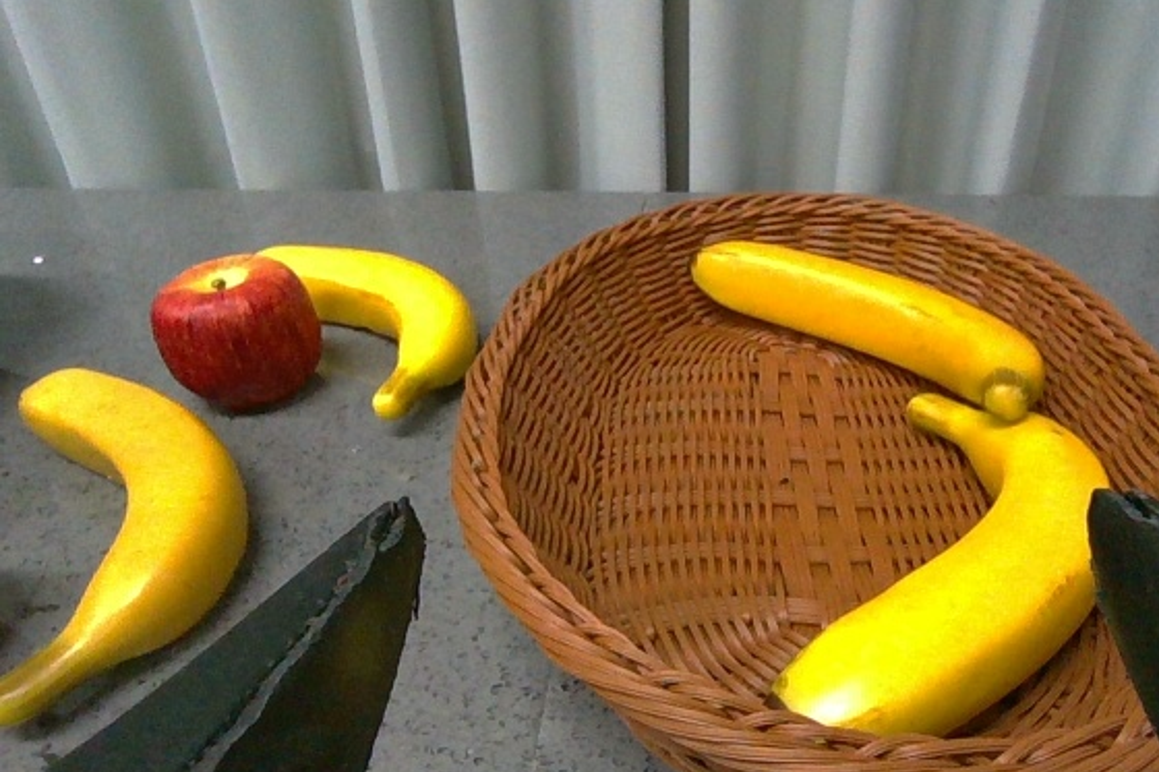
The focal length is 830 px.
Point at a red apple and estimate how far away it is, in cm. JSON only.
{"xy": [236, 328], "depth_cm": 36.7}
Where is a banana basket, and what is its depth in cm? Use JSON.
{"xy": [688, 481], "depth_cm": 33.1}
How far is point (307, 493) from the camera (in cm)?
34.5
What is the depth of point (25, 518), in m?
0.333
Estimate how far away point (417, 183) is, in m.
0.668
